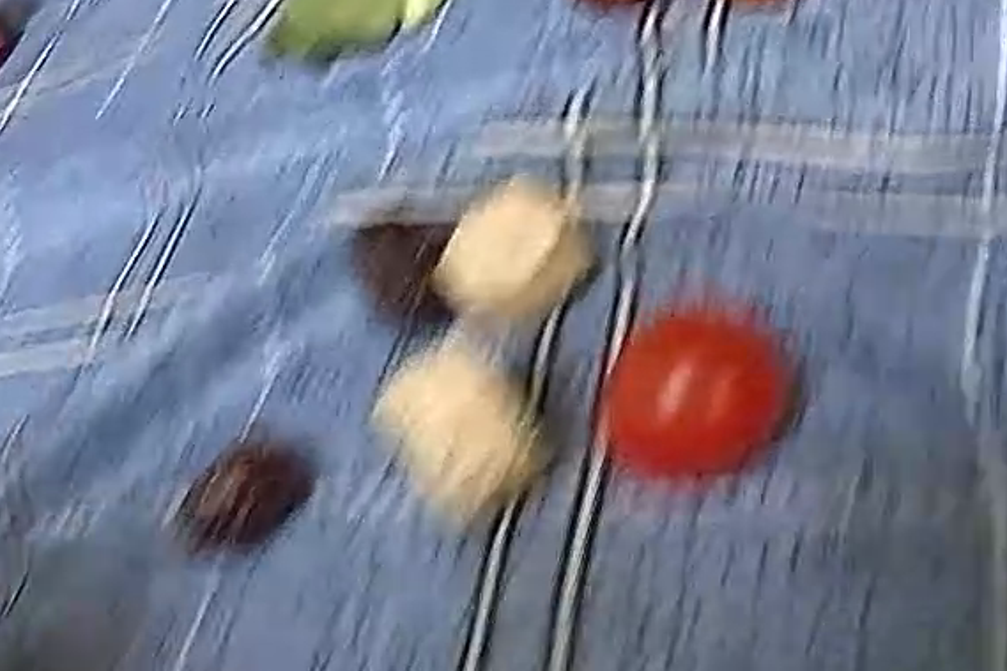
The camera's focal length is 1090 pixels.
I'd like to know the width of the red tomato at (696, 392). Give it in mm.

30

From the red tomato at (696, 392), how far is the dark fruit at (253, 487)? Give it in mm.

95

